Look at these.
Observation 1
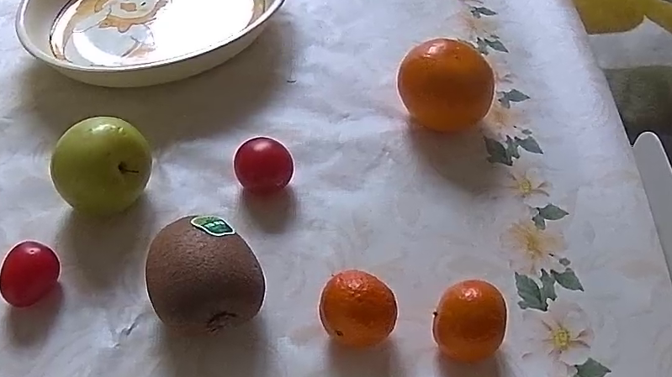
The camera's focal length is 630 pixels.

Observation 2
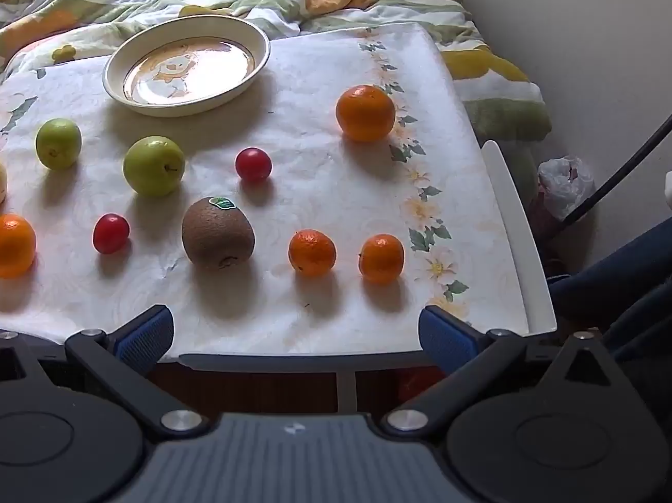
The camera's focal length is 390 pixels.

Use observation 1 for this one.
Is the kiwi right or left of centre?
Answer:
Left
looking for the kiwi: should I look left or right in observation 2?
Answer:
Left
